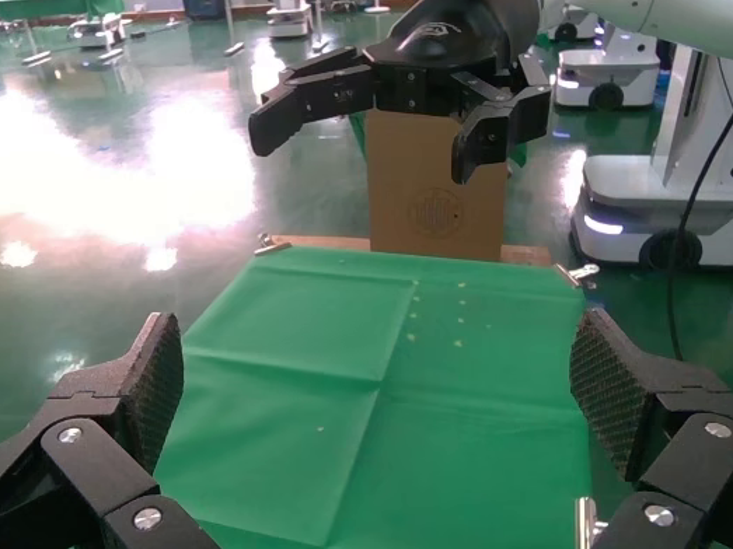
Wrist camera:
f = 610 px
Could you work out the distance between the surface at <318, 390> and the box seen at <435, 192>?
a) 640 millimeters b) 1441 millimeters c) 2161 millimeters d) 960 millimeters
d
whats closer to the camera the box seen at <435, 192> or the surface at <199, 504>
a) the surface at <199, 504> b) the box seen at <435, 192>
a
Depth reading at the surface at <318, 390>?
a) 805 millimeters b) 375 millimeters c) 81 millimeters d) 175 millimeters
a
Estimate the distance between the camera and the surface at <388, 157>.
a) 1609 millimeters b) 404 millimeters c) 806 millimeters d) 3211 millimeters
a
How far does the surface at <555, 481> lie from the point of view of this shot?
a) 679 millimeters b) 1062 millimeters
a
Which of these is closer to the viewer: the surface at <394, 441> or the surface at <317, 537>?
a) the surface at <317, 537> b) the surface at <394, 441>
a
